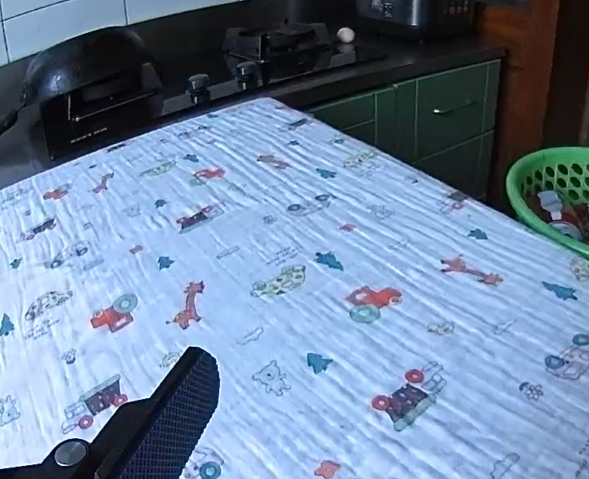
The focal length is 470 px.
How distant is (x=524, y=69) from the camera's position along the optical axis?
1.124 m

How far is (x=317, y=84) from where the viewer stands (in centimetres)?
87.9

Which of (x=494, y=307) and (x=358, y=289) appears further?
(x=358, y=289)

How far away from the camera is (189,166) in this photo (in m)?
0.584

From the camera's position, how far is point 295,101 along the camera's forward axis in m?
0.865

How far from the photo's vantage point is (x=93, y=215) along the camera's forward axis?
0.512 m

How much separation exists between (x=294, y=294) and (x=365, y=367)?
91mm

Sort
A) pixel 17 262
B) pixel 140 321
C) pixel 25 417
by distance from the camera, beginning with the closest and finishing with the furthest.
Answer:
pixel 25 417
pixel 140 321
pixel 17 262

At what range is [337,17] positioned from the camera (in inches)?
54.38

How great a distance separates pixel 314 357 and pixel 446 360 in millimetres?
88

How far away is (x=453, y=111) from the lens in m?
1.109

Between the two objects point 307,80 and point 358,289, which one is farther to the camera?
point 307,80

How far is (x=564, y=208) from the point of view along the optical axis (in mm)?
474

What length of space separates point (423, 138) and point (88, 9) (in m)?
0.916

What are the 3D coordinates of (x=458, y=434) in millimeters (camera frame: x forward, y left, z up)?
(250, -91, -116)

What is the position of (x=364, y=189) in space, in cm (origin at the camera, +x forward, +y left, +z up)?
(49.5, -7.4, 5.3)

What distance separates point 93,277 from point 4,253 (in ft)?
0.517

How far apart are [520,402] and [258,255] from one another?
248 mm

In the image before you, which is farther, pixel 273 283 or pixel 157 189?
pixel 157 189

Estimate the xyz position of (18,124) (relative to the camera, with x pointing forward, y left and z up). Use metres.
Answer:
(0.909, 0.633, 0.237)

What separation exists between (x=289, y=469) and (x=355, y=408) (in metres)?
0.057

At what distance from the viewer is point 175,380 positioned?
0.099 m

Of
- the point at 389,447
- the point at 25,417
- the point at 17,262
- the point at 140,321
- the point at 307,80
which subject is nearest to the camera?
the point at 389,447
